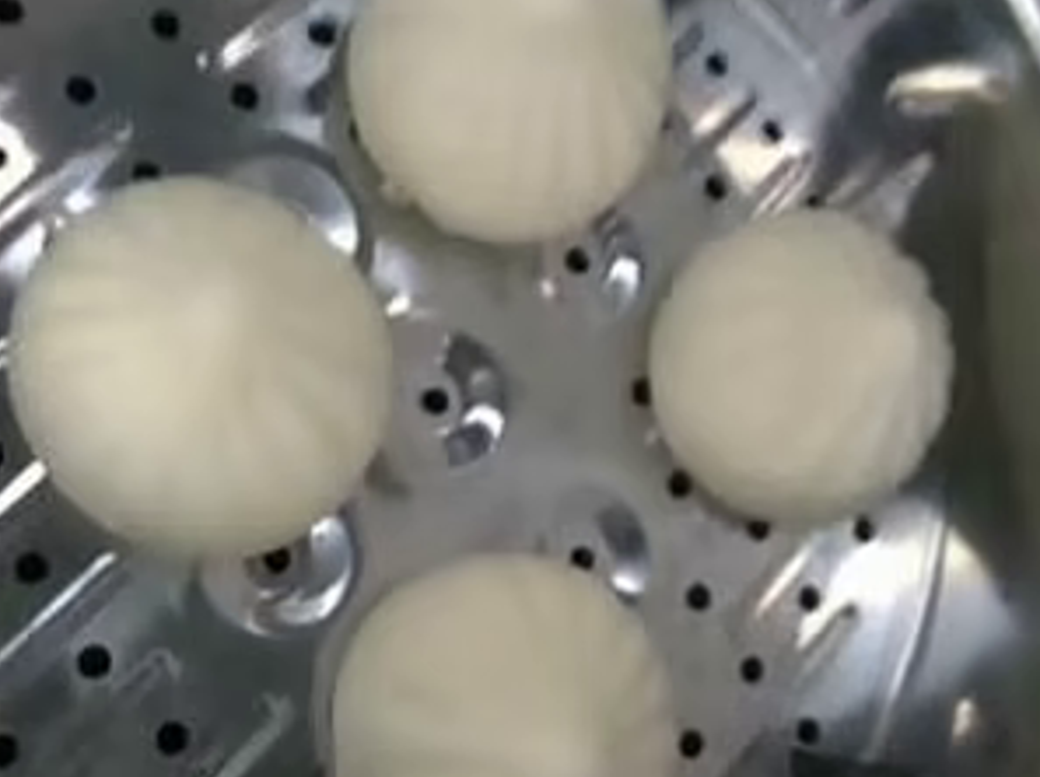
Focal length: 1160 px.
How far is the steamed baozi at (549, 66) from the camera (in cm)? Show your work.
True size ≈ 6.8 cm
Opposite edges: (348, 66), (670, 66)
Size in the image = 670 − 348 = 322 px
Distance = focal length × true size / size in the image = 1160 × 6.8 / 322 = 24.5 cm
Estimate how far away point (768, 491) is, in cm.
26.1
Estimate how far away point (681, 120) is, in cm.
29.4
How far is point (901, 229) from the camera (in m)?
0.280
